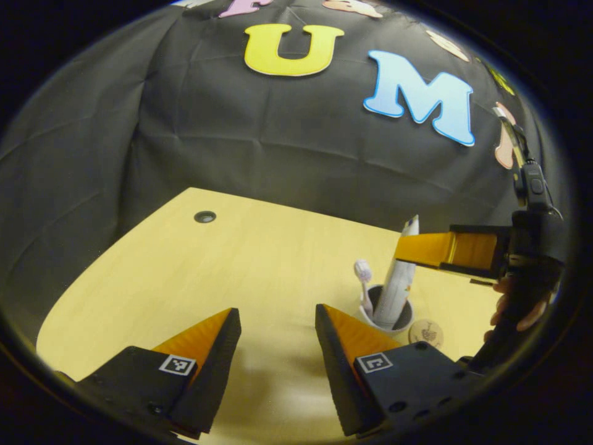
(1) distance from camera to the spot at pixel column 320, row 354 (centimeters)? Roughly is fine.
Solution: 22 cm
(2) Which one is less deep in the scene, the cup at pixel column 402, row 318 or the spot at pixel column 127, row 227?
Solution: the cup at pixel column 402, row 318
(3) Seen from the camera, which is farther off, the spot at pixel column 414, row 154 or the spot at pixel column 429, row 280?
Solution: the spot at pixel column 414, row 154
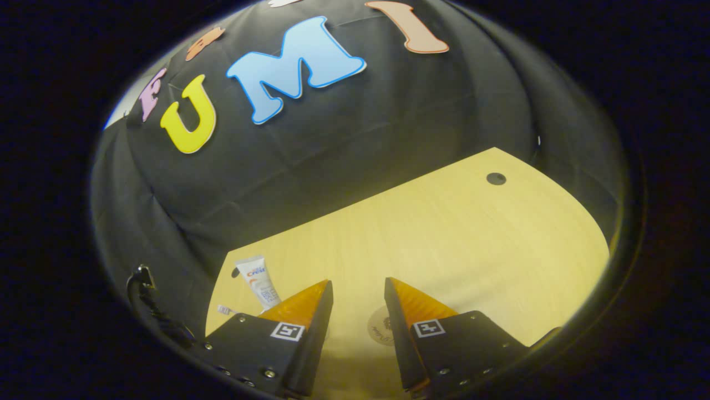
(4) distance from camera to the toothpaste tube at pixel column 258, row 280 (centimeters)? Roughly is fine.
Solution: 19 cm
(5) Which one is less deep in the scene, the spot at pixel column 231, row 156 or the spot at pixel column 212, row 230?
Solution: the spot at pixel column 231, row 156
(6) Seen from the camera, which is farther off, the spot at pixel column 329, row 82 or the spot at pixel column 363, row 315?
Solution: the spot at pixel column 329, row 82
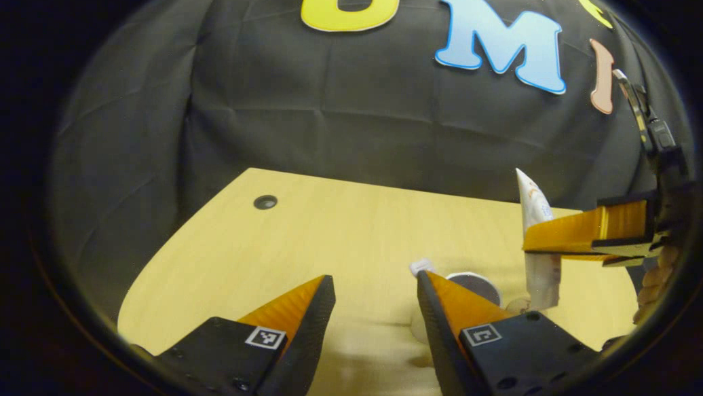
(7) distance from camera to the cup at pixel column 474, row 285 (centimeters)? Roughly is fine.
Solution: 21 cm
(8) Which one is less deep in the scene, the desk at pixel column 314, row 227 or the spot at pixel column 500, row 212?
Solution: the desk at pixel column 314, row 227
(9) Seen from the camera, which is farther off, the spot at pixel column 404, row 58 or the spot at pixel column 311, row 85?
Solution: the spot at pixel column 311, row 85
